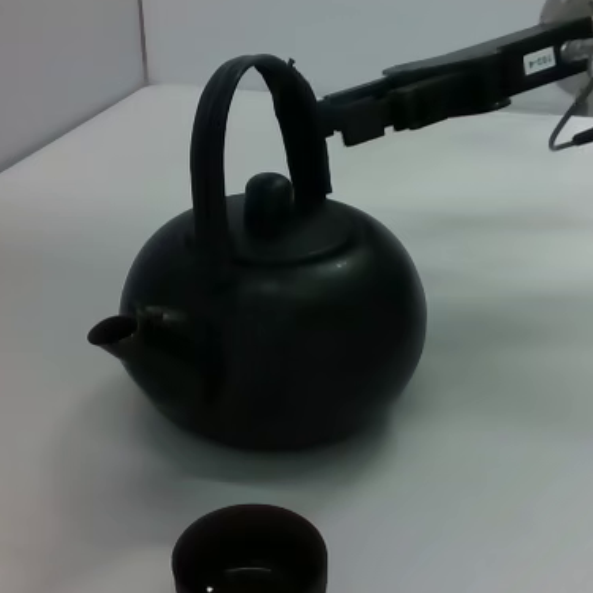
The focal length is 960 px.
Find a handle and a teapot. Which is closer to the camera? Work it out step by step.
Handle: at (293, 98), depth ~ 40.7 cm
Teapot: at (269, 328), depth ~ 36.8 cm
Compare the depths: 36.8 < 40.7
Closer to the camera: teapot
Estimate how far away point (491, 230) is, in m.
0.614
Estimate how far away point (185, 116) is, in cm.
83.4
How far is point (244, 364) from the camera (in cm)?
36.9
